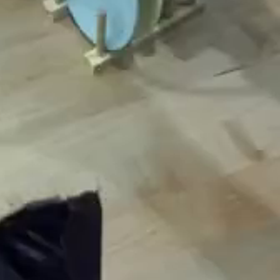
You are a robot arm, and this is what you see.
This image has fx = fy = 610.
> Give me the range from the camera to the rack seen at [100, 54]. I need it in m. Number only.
0.524
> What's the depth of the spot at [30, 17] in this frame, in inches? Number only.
22.1
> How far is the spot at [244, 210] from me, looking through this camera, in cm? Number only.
49.3
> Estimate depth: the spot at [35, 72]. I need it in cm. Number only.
53.6
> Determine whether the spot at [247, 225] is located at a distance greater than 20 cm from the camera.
Yes.
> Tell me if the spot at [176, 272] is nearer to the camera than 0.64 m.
Yes.
